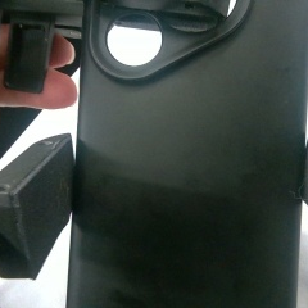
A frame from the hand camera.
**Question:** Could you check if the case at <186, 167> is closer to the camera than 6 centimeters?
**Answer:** Nope.

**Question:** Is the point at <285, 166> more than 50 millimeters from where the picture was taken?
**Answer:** Yep.

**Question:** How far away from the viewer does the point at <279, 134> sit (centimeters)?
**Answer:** 8.5 centimeters.

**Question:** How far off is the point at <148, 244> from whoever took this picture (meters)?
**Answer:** 0.089 meters.

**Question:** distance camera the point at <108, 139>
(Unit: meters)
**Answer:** 0.090 meters.

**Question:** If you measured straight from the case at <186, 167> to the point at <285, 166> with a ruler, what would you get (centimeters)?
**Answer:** 3.1 centimeters.

